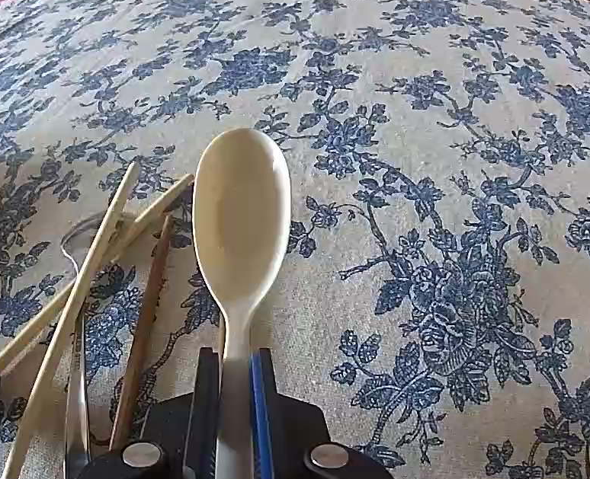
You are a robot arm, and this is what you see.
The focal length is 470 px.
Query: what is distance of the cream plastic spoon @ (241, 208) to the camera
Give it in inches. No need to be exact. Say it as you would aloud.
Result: six inches
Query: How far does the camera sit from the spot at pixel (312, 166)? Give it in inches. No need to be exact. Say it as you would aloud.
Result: nine inches
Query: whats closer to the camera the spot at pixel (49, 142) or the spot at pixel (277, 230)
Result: the spot at pixel (277, 230)
